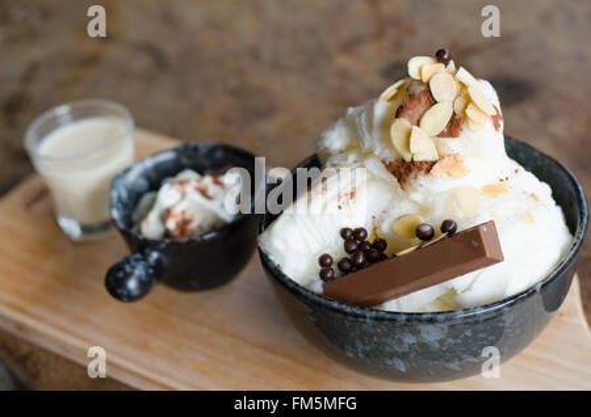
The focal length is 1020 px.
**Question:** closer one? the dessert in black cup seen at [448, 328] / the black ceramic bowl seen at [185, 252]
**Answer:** dessert in black cup

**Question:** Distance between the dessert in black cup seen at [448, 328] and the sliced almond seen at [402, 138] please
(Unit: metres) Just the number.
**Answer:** 0.09

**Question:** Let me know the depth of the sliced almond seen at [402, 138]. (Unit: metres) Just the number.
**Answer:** 0.45

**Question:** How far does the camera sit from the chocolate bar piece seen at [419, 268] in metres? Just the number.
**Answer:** 0.43

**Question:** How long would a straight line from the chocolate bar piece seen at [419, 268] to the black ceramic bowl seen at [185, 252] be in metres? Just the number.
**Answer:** 0.15

